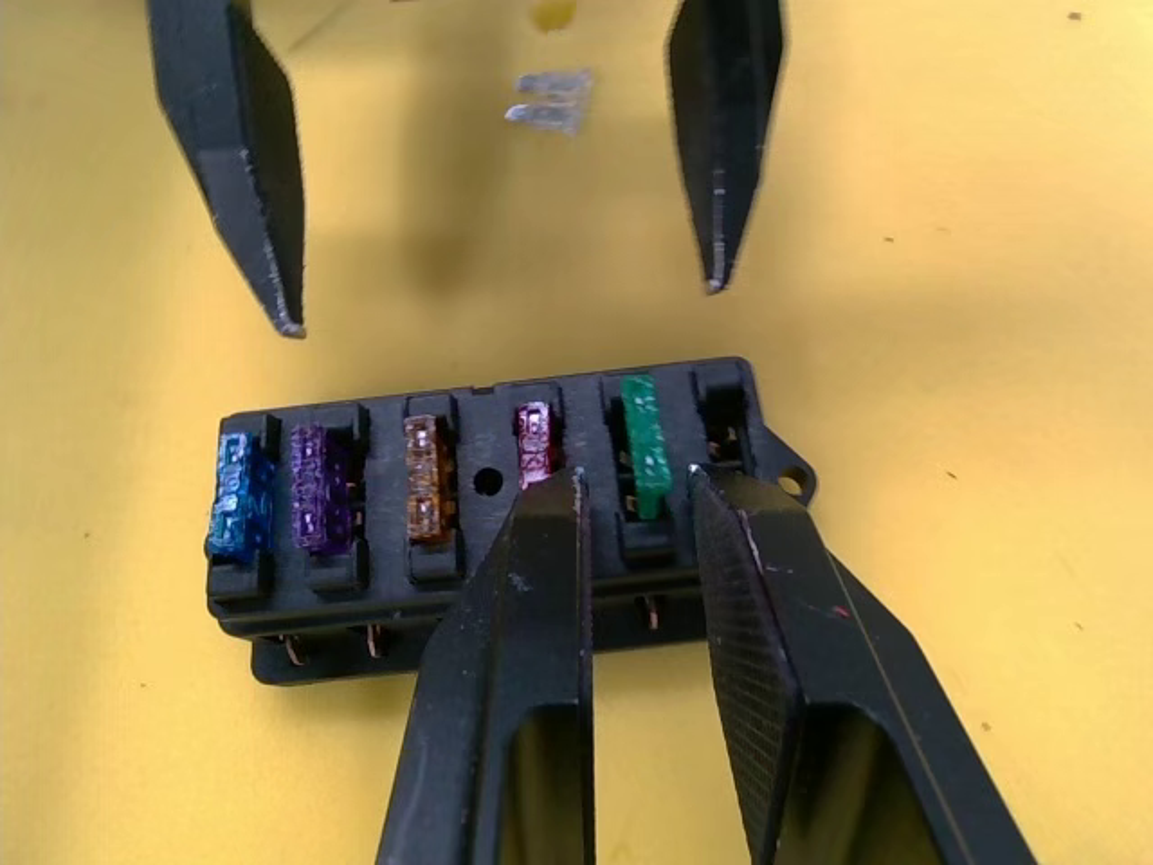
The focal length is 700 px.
Query: Compute the real length of the purple-tinted fuse at (321, 509).
Result: About 2.1 centimeters
Query: From the camera, how far is the red fuse at (534, 415)?
Result: About 11.7 centimeters
Query: From the camera, how far is the purple-tinted fuse at (321, 509)?
Result: About 11.1 centimeters
